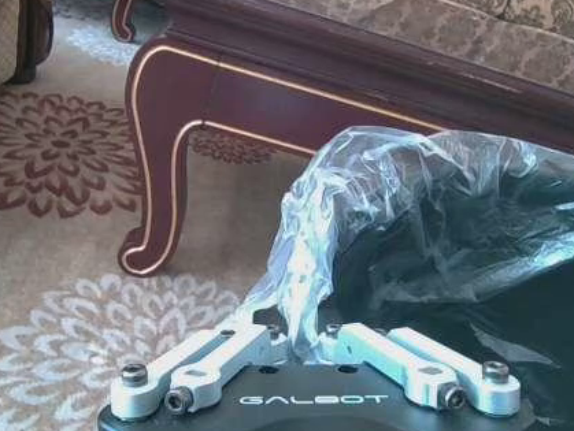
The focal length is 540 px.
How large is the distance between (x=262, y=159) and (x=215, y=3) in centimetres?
79.9

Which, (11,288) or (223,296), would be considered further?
(223,296)

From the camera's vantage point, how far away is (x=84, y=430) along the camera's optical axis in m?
0.67

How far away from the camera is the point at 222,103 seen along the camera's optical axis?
76.8cm

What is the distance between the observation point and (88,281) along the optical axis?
88.2cm

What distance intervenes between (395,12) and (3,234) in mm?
769

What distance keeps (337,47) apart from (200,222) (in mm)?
540

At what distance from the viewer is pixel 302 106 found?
770 mm

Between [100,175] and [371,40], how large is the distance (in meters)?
0.71

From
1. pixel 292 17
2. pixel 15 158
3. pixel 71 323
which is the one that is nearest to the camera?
pixel 292 17

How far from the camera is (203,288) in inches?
37.63

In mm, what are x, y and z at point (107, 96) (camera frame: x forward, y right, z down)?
(1501, -511, -339)

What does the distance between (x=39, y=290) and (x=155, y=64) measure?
398mm

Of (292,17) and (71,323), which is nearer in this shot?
(292,17)

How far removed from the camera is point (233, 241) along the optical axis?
110.0 cm

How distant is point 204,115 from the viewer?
2.555 feet

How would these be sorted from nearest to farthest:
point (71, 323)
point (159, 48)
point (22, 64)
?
point (159, 48) → point (71, 323) → point (22, 64)

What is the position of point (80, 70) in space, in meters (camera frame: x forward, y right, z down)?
(1.603, -0.631, -0.443)

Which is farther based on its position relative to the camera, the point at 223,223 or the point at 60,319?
the point at 223,223

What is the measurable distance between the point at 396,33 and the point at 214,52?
251 millimetres

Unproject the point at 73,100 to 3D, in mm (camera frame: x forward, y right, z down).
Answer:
(1421, -577, -311)

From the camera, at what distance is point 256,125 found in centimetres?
78.6

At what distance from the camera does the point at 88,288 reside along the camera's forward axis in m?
0.87
